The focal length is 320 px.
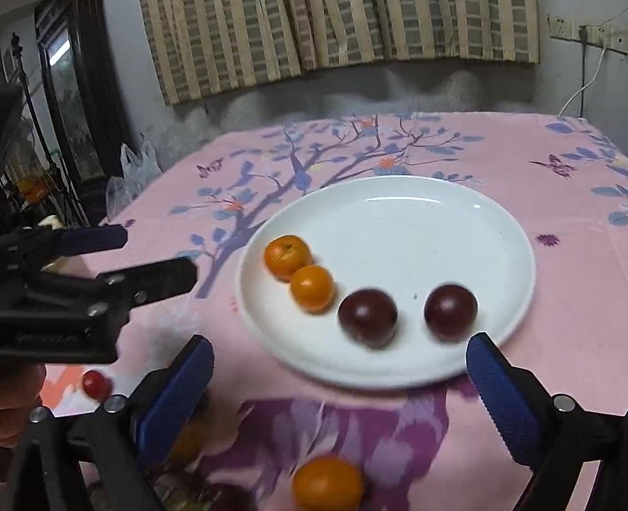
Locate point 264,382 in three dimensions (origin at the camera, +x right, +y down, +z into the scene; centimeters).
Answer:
(-3.8, 9.4, 22.2)

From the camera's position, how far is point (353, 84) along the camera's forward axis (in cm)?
99.1

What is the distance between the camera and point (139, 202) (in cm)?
54.9

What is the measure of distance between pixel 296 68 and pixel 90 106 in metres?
1.103

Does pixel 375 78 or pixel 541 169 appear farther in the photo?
pixel 375 78

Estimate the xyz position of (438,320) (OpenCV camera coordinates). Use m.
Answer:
(0.081, 0.043, 0.194)

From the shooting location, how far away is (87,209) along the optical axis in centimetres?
160.6

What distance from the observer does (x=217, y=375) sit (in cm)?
23.4

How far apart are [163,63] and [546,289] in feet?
4.807

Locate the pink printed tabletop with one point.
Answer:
[622, 309]

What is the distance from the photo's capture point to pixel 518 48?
0.622 meters

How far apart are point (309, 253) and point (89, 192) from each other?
72.74 inches

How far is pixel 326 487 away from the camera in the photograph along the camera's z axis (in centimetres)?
13.0

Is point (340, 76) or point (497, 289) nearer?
point (497, 289)

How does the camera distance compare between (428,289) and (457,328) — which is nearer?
(457,328)

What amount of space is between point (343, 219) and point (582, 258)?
256 mm

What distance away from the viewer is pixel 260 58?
0.917 metres

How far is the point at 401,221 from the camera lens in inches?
12.64
